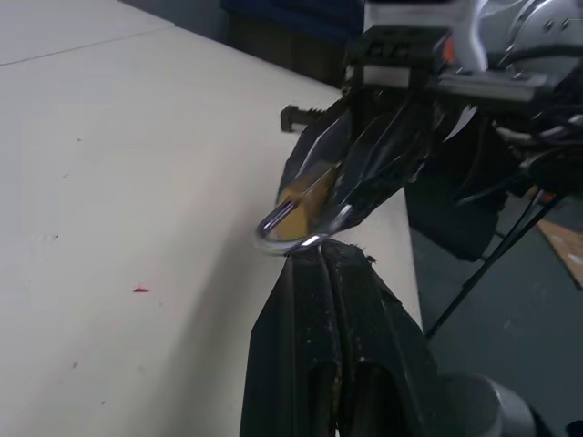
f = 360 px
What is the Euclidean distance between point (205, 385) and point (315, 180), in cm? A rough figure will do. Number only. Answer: 11
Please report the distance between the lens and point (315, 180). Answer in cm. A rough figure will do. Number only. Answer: 10
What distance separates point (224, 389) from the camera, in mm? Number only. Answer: 159
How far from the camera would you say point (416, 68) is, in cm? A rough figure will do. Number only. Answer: 13
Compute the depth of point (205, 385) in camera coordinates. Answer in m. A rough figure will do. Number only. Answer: 0.16
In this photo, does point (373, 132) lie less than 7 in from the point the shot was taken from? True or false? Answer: true
